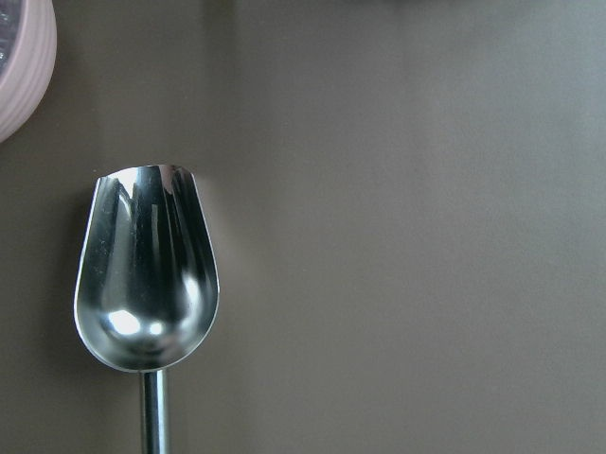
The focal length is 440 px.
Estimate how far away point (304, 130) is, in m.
0.331
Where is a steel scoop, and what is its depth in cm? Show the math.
Position in the image: (146, 300)
Endpoints: (74, 296), (214, 317)
Span in the image = √((214 - 74)² + (317 - 296)²) = 142 px
Physical span ≈ 9.3 cm
Distance from the camera = focal length · physical span / span in the image = 440 · 9.3 / 142 = 28.8 cm
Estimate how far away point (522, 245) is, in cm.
33.2
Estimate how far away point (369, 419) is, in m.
0.328
